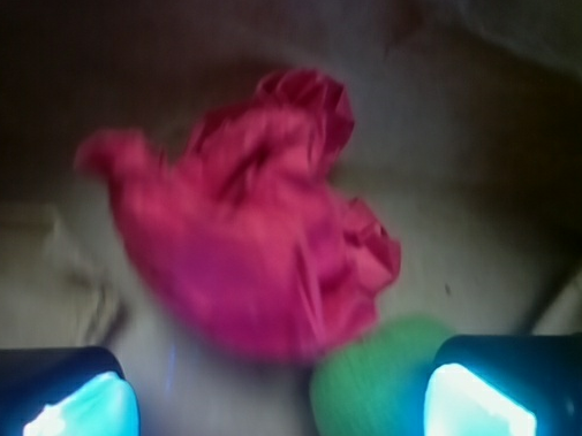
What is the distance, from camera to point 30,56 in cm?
7.7

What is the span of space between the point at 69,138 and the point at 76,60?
0.059 feet

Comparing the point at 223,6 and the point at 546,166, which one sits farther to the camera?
the point at 546,166

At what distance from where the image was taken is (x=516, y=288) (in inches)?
4.14

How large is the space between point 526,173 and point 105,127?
0.11 meters

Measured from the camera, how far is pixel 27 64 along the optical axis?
0.08 m

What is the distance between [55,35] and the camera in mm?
77

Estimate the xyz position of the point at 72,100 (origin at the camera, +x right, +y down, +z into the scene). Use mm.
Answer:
(-51, -28, 84)

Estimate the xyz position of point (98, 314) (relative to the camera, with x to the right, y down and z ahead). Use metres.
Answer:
(-0.042, 0.021, 0.078)

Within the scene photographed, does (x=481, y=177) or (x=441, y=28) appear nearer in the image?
(x=441, y=28)

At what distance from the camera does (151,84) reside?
0.289 ft

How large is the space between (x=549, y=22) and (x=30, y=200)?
0.373 ft

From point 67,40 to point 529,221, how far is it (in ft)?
0.42

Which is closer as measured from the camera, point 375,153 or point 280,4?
point 280,4

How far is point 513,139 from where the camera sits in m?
0.11

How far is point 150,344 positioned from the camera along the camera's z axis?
0.268 ft

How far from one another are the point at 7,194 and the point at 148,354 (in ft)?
0.16

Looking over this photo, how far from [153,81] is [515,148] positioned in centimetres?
9.7

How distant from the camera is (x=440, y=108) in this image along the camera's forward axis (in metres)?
0.10

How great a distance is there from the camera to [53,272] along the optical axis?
3.10 inches

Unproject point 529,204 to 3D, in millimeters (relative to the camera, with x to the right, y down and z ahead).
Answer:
(69, -4, 112)
